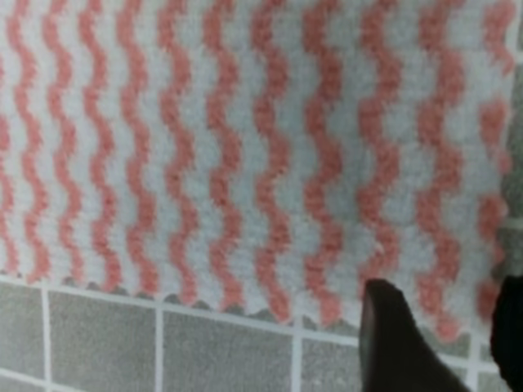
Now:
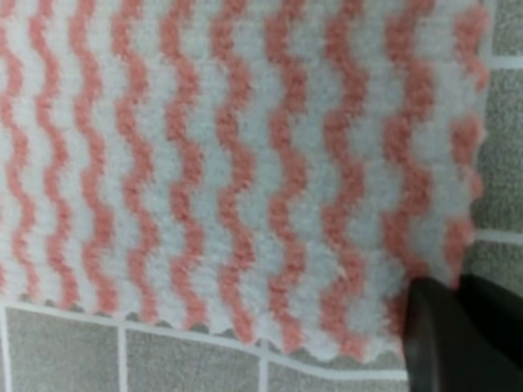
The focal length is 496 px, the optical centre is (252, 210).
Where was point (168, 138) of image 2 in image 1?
[209, 127]
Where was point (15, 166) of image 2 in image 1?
[62, 155]
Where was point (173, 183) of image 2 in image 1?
[213, 170]
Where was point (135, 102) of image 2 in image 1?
[178, 93]
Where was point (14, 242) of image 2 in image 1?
[60, 227]
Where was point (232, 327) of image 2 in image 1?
[268, 306]
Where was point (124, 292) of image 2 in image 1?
[165, 275]
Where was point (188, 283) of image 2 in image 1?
[226, 265]
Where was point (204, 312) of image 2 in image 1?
[240, 293]
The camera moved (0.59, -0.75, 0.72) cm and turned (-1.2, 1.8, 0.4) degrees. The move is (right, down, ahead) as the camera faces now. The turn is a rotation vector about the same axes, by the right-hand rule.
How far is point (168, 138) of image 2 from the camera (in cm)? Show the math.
Same point in image 1: (209, 127)
Lens distortion: small
With the camera's turn undone = (209, 127) rotated by (1.2, -1.8, -0.4) degrees = (192, 116)
Disparity in x = 192 - 168 = 24 px
Pixels from centre = 192 - 252 = -60 px
Depth = (focal length × move right - pixels from centre × move ahead) / disparity = (496 × 0.59 - (-60) × 0.72) / 24 = (292.64 - (-43.2)) / 24 = 335.84 / 24 = 14.0 cm
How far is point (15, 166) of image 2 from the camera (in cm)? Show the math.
Same point in image 1: (62, 155)
Lens distortion: small
With the camera's turn undone = (62, 155) rotated by (1.2, -1.8, -0.4) degrees = (43, 145)
Disparity in x = 43 - 15 = 28 px
Pixels from centre = 43 - 252 = -209 px
Depth = (focal length × move right - pixels from centre × move ahead) / disparity = (496 × 0.59 - (-209) × 0.72) / 28 = (292.64 - (-150.48)) / 28 = 443.12 / 28 = 15.8 cm
